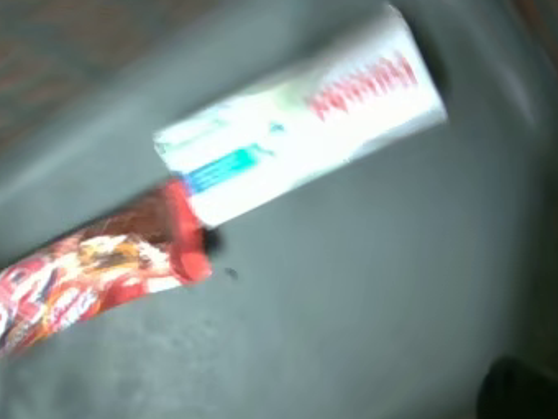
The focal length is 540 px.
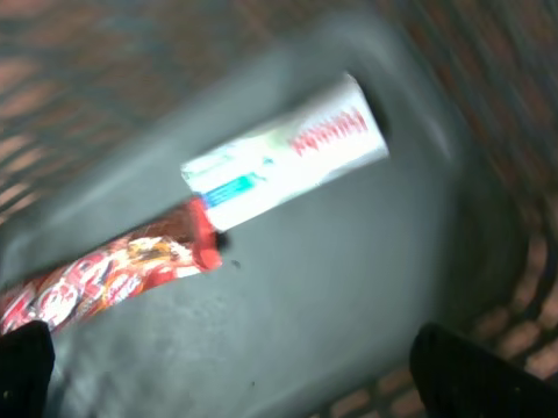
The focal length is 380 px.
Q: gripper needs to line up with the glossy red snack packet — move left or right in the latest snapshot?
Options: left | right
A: left
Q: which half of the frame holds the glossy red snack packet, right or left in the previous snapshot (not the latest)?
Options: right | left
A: left
